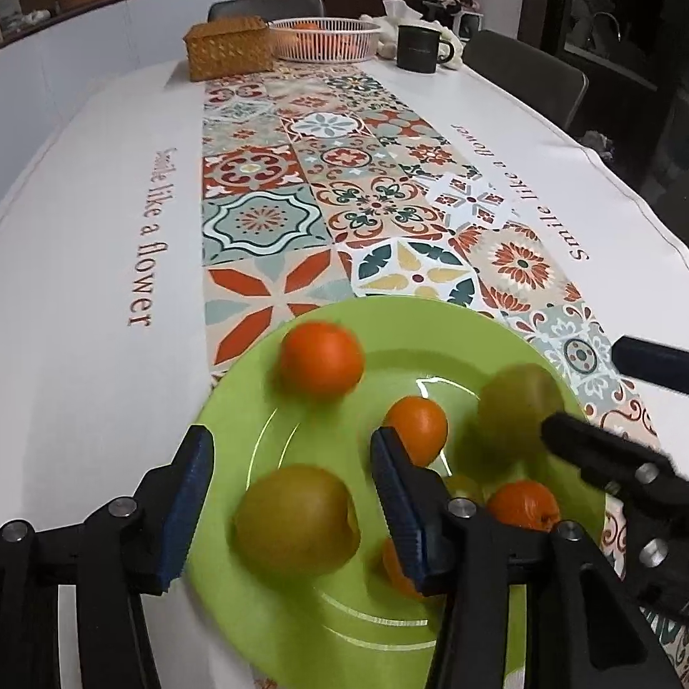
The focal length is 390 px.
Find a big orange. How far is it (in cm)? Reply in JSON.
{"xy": [323, 360], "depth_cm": 17.8}
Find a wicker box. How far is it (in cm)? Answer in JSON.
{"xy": [228, 48], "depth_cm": 54.1}
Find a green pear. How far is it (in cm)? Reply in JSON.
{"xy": [297, 520], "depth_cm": 12.6}
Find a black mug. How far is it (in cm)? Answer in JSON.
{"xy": [418, 48], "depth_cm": 55.6}
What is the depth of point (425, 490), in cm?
8.6
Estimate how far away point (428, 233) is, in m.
0.290
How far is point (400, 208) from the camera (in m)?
0.308
